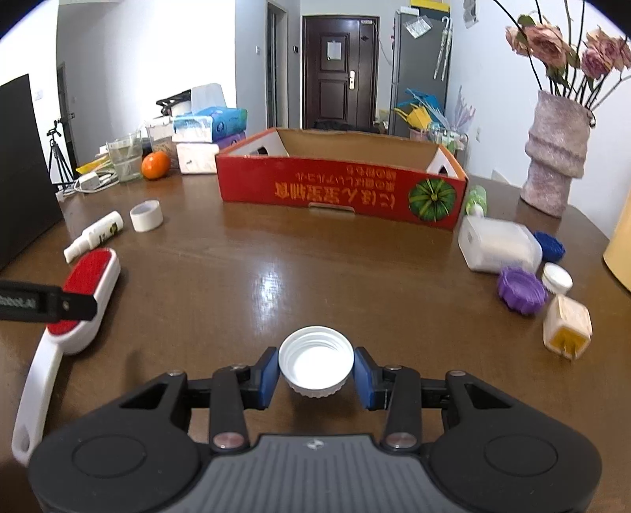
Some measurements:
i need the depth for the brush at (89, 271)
It's 8.6 in away.

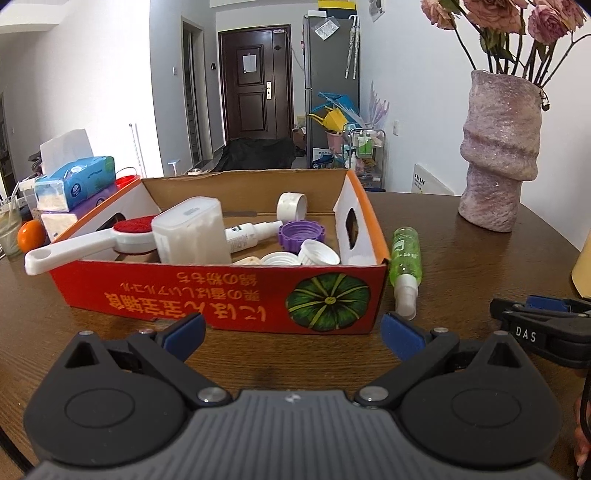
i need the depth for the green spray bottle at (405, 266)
It's 9.5 in away.

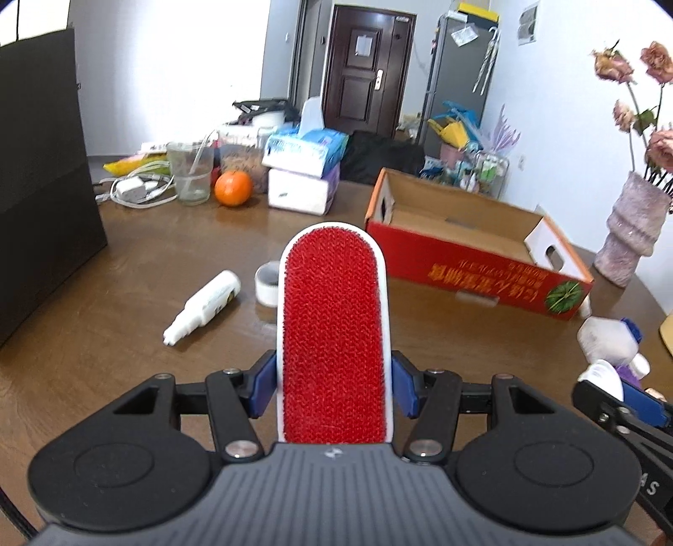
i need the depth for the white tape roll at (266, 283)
It's 12.7 in away.

